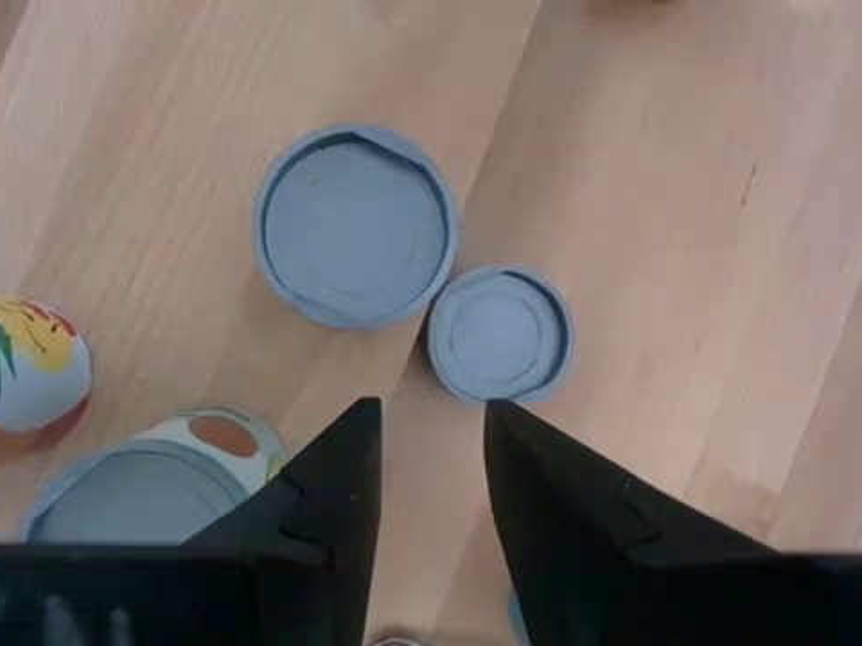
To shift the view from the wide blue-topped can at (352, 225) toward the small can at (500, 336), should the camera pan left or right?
Right.
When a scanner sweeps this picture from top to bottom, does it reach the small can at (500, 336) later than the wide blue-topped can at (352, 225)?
Yes.
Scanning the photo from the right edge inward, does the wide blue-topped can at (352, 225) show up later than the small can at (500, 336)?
Yes.
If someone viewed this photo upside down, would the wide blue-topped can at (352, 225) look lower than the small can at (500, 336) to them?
Yes.
